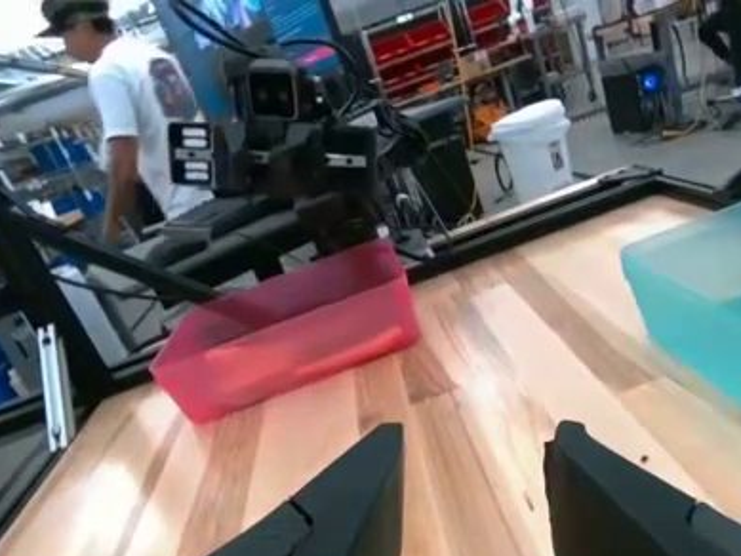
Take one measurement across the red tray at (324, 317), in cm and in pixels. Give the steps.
Real size ≈ 25.0 cm
Edges: (157, 380), (408, 286)
Size in the image = √((408 − 157)² + (380 − 286)²) = 268 px
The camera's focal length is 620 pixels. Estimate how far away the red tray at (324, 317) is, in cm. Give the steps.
Distance from the camera = focal length × real size ÷ size in the image = 620 × 25.0 ÷ 268 = 57.8 cm
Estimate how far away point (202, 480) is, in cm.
49.0
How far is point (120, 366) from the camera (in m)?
0.806
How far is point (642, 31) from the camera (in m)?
3.971
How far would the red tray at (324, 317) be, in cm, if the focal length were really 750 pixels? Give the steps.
Distance from the camera = focal length × real size ÷ size in the image = 750 × 25.0 ÷ 268 = 70.0 cm
